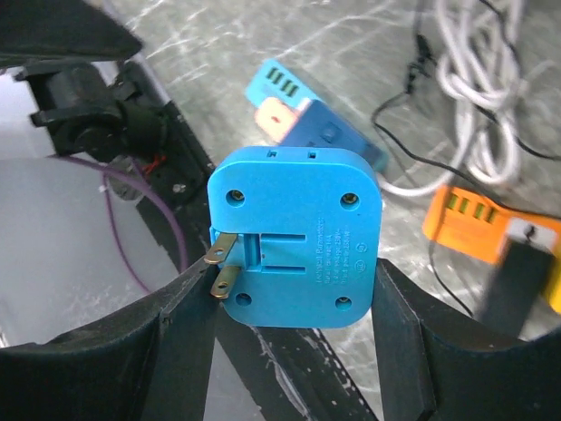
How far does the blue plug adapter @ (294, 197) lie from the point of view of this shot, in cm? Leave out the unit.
12.2
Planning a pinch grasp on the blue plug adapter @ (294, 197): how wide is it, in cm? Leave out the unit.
5.5
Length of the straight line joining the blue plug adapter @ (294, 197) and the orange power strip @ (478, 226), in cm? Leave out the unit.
24.1
